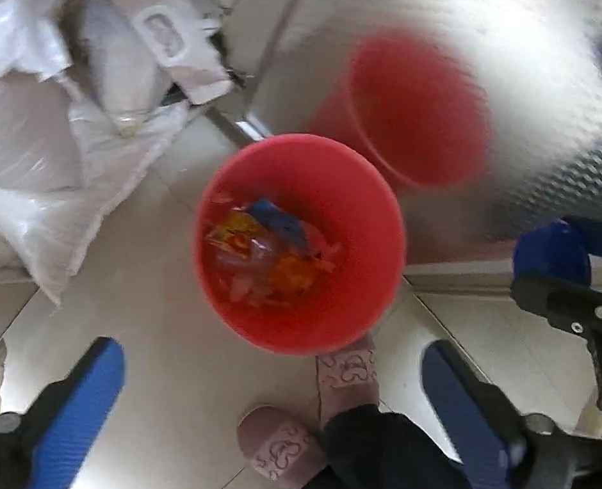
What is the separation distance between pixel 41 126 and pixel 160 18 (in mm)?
154

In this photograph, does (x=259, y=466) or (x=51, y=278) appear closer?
(x=51, y=278)

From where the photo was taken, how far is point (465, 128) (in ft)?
0.913

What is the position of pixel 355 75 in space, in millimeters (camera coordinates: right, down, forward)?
(50, -148, 321)

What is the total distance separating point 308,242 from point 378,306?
173mm

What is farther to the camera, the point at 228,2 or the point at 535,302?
the point at 228,2

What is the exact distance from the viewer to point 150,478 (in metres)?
0.540

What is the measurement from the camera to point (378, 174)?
39.9cm

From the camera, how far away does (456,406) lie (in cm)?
8.8

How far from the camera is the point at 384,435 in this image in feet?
1.622

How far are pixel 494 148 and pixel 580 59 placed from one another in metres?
0.115

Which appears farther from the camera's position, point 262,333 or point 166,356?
point 166,356

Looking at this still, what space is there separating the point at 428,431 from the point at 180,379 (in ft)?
1.572

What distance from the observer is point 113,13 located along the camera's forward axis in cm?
29.4

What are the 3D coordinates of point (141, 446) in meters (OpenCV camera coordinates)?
(-0.254, 0.335, 0.541)

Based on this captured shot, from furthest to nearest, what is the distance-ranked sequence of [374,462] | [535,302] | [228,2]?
[374,462] → [228,2] → [535,302]

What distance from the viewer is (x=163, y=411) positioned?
55.8 cm

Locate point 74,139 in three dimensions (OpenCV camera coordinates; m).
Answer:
(-0.259, -0.120, 0.384)

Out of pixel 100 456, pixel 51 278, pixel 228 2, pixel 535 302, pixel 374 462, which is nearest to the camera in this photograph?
pixel 535 302

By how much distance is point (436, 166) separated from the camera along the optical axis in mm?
342

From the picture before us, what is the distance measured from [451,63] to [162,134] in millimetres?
343

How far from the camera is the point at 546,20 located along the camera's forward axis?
159 mm

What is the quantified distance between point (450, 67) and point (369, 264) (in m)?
0.261
